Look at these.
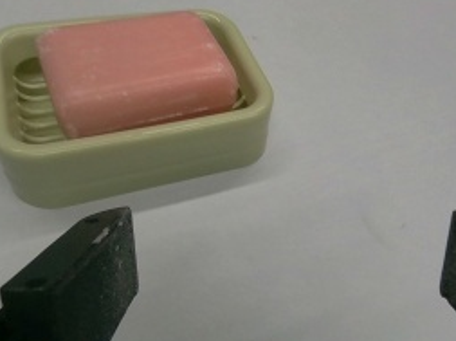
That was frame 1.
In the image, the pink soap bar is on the left.
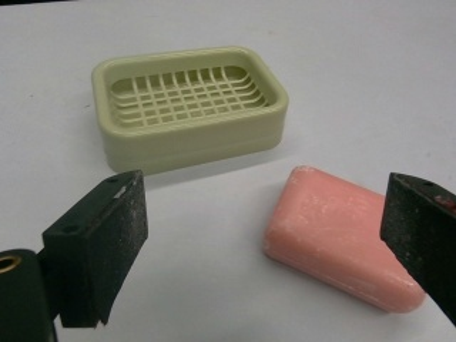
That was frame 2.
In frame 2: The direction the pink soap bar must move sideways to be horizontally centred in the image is left.
